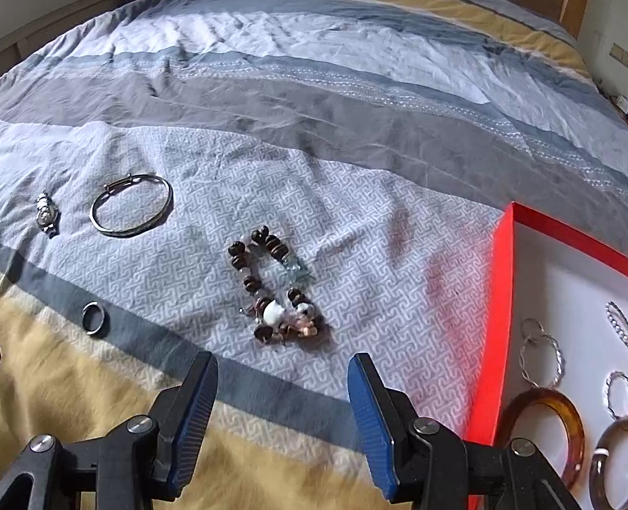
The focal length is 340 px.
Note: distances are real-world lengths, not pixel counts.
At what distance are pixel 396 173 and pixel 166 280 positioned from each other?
19.8 cm

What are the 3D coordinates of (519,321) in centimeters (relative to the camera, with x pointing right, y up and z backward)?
(14.0, -4.2, -19.5)

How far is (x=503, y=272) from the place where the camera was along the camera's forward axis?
0.19 metres

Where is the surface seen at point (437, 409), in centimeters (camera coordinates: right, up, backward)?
(6.9, -8.3, -16.3)

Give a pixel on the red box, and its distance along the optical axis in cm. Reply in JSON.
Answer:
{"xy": [503, 294], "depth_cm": 17.8}

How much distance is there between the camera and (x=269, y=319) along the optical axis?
0.19 metres

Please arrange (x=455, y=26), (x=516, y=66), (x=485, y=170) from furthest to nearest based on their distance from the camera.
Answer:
(x=455, y=26), (x=516, y=66), (x=485, y=170)

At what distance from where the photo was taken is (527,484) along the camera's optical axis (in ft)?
0.17

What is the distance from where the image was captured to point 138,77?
40.7cm

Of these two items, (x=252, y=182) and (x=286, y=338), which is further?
(x=252, y=182)

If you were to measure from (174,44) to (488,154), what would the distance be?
21.87 inches

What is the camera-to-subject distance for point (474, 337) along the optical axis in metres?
0.19

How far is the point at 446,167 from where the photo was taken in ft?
0.96

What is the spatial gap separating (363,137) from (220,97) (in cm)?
17.2

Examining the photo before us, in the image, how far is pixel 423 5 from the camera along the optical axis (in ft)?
2.88

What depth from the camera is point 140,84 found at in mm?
388

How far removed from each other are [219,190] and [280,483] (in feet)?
0.67

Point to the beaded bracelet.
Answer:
(275, 284)

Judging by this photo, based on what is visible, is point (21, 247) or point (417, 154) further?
point (417, 154)
